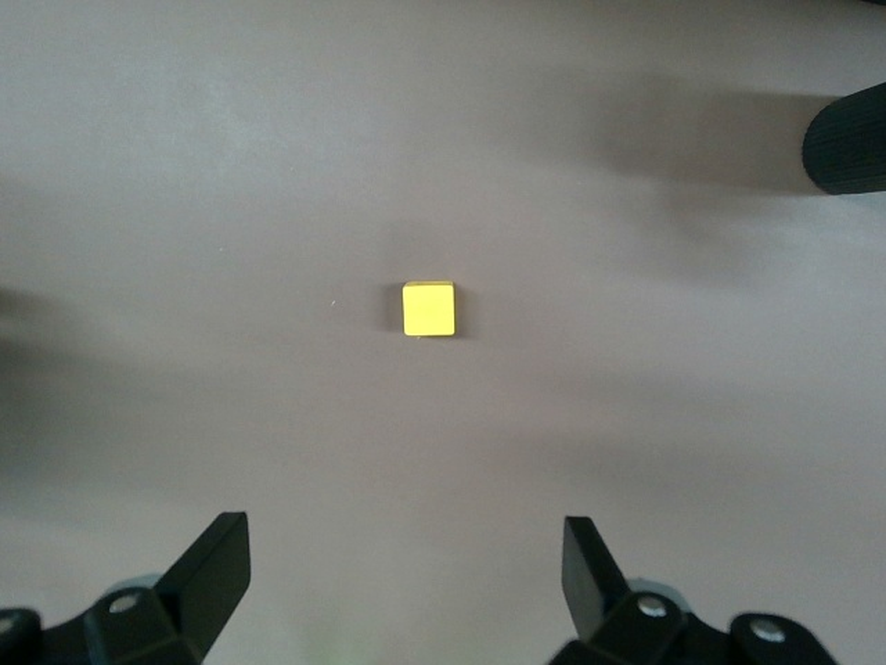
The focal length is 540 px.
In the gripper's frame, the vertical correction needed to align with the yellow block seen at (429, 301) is 2 inches up.
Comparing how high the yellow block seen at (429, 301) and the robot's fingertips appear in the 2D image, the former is higher.
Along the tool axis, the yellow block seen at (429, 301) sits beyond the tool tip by 15 inches.
